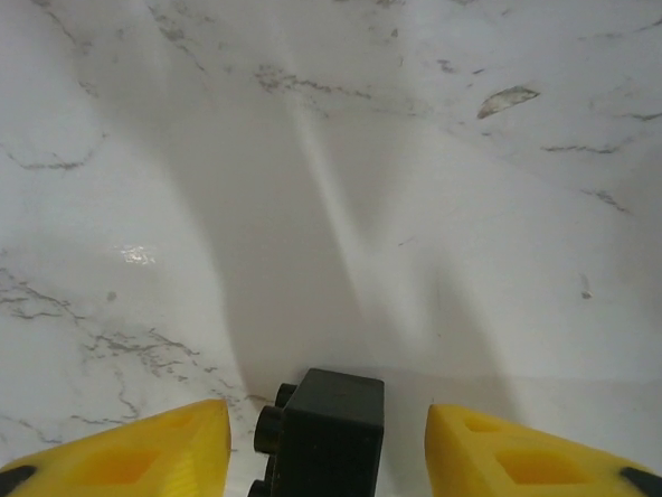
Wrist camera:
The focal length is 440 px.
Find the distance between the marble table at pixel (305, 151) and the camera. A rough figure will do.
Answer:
4 inches
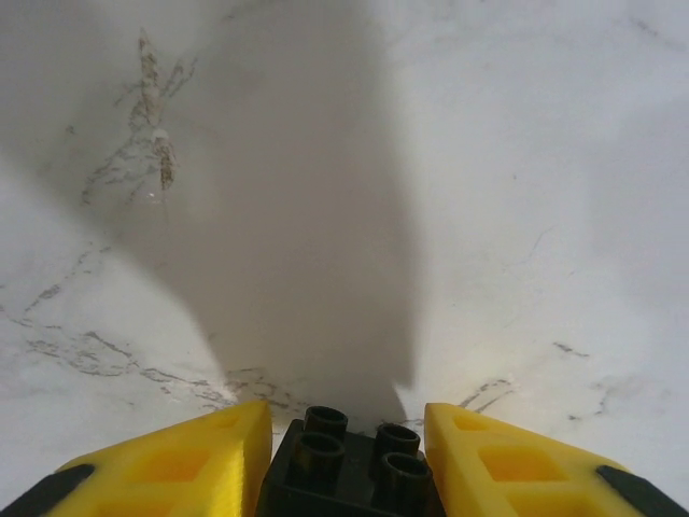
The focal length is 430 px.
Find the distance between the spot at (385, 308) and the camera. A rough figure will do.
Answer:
4 inches
